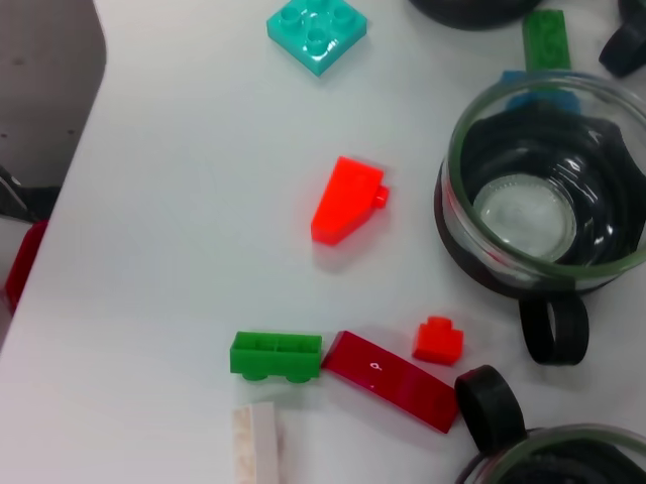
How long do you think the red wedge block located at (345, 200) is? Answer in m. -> 0.034 m
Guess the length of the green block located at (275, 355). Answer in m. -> 0.031 m
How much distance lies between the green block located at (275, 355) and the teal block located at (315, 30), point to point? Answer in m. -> 0.140 m
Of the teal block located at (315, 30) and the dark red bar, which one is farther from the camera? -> the teal block
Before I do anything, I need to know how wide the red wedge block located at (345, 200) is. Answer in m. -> 0.020 m
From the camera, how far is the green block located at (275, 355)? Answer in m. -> 0.209 m
